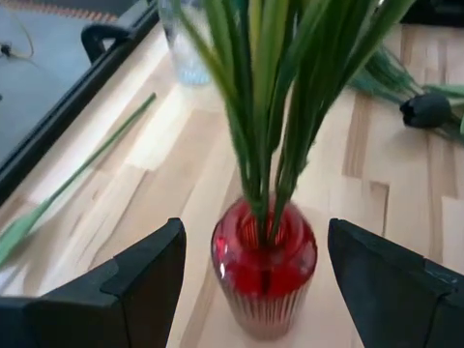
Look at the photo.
<question>Which edge of the image, right or left, should be trimmed inward to remove the dark bud while keeping the red vase?</question>
<answer>Right.</answer>
<question>If a torch held at the camera lights two identical objects, which ends up lit more weakly, the dark bud or the red vase?</question>
<answer>The dark bud.</answer>
<question>A list sorted from nearest to farthest from the camera puts the dark bud before the red vase. Is that order wrong or correct?</question>
<answer>Wrong.</answer>
<question>If a tracker's offset is estimated x minus true x (rightward positive), and it put the estimate on the dark bud when the truth was the red vase, is the offset positive or negative?</question>
<answer>Positive.</answer>
<question>If the image is revealed gradually from the bottom up, which of the dark bud or the red vase appears first?</question>
<answer>The red vase.</answer>
